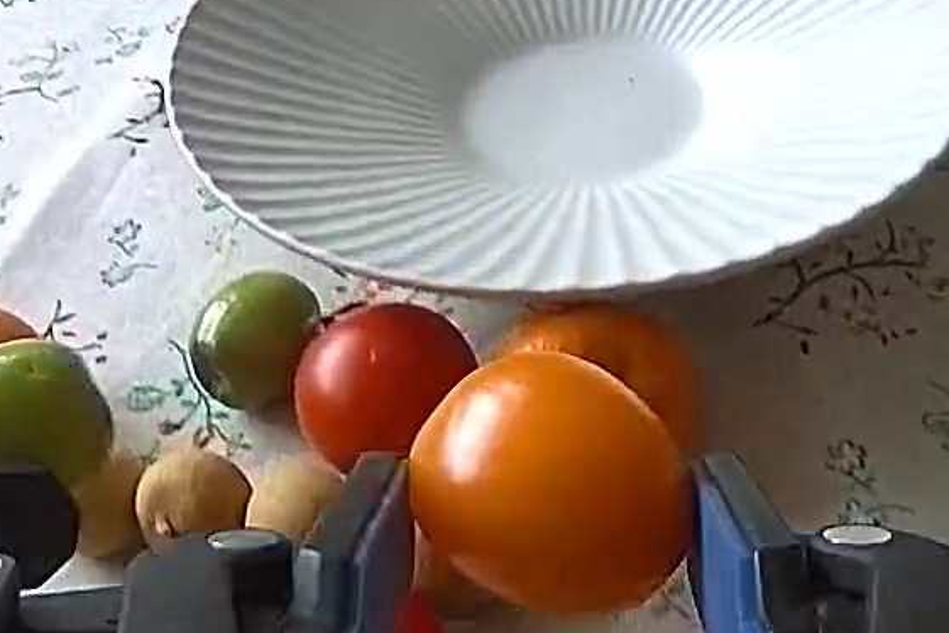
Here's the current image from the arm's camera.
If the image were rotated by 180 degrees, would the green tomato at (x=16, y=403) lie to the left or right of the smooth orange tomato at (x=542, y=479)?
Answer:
right
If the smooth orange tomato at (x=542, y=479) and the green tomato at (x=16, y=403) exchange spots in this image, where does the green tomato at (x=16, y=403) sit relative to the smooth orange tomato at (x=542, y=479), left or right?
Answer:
right
